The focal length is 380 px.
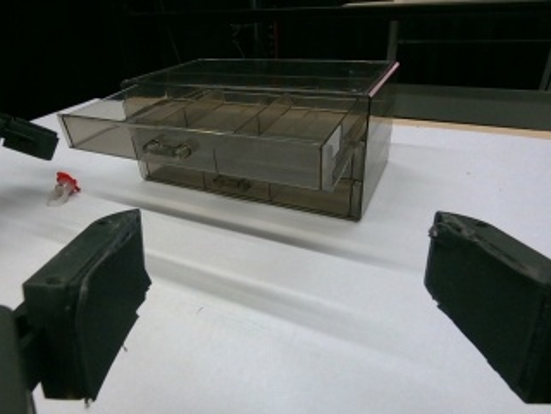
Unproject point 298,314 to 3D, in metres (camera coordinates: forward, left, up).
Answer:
(0.229, -0.014, -0.065)

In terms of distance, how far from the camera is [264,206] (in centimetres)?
34.3

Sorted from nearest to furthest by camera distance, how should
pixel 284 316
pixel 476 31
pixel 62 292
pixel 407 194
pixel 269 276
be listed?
1. pixel 62 292
2. pixel 284 316
3. pixel 269 276
4. pixel 407 194
5. pixel 476 31

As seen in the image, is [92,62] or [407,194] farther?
[92,62]

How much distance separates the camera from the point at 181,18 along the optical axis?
49.34 inches

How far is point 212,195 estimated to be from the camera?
0.36 metres

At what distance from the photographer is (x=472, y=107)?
165.6 centimetres

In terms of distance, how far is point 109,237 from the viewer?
77 millimetres

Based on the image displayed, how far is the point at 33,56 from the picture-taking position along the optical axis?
3.314ft

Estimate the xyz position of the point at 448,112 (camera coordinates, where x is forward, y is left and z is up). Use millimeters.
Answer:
(1720, -773, 421)

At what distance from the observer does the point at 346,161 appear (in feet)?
0.83

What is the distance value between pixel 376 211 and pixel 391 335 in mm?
135

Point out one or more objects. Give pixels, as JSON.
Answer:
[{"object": "ring", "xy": [64, 187]}]

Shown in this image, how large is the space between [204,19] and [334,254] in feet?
3.91

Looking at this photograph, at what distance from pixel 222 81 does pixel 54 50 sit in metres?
0.94

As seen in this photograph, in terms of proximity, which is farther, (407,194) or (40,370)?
(407,194)

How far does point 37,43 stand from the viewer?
1.02 meters

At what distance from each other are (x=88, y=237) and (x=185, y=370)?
0.477 ft
